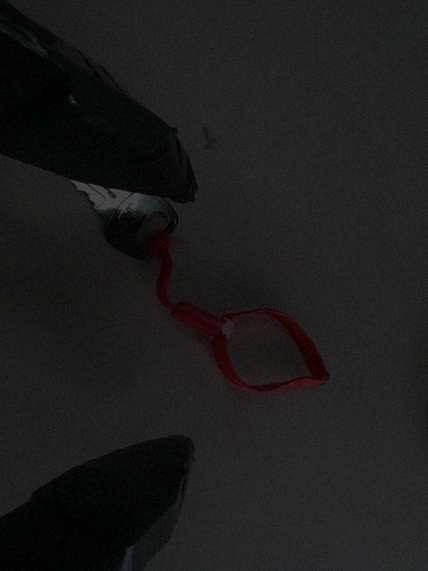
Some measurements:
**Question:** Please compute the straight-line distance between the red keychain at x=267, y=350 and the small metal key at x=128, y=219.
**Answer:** 2.6 inches.

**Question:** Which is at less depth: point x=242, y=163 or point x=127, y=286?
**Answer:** Point x=127, y=286.

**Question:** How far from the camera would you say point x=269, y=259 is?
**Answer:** 5.1 inches.

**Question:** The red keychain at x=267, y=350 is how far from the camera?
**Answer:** 5.0 inches.

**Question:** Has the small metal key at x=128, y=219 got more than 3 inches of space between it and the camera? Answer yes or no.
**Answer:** Yes.

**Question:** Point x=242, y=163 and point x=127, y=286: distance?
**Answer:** 2.5 inches.

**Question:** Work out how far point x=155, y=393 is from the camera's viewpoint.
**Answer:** 4.4 inches.

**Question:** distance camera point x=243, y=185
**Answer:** 5.1 inches.

